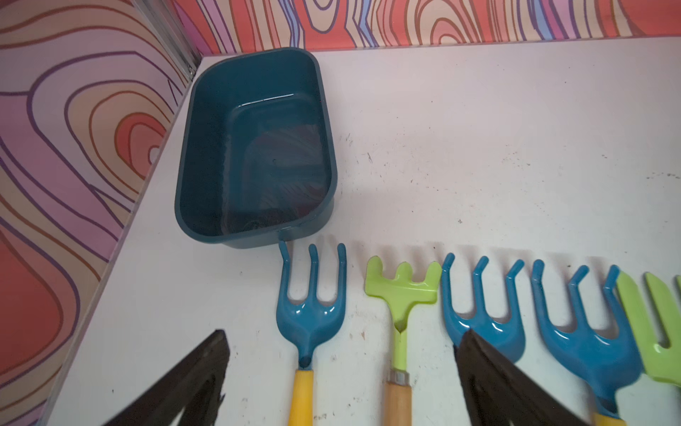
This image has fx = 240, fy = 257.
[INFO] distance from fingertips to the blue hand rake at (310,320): 6.2 inches
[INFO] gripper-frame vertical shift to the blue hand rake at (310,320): down by 4.5 inches
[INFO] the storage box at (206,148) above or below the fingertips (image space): above
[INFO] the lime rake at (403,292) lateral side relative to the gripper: right
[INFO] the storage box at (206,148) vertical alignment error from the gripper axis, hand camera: up by 0.7 inches
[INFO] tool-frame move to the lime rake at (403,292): right by 2.5 inches, down by 3.6 inches, forward by 4.7 inches
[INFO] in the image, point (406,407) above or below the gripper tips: below
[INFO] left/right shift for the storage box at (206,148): left by 6.8 inches
